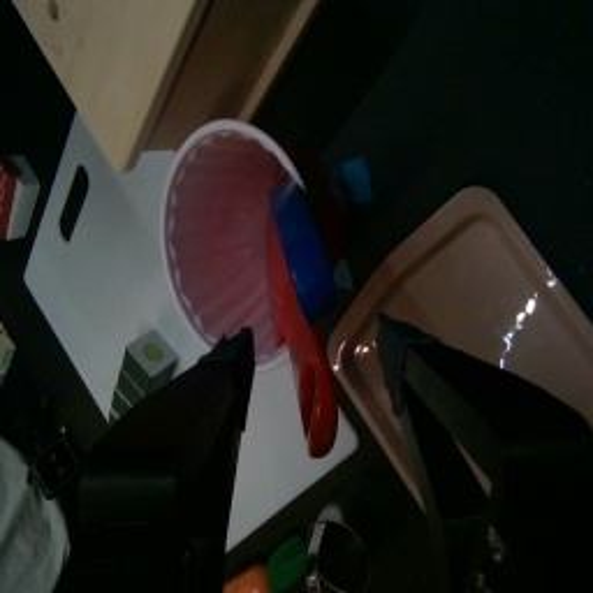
**What's the camera-distance offset of point (390,154) beyond point (506,77)? Report lengths in mm. Format: JSON**
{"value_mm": 37}

**Which is the more faraway one, point (98,570) or point (195,293)? Format: JSON**
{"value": "point (195,293)"}

**In terms of depth, which comes first from the camera: point (184,47) or point (434,154)? Format: JSON**
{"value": "point (184,47)"}

**Estimate depth: point (17,75). Report lengths in mm. Format: JSON**
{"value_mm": 407}

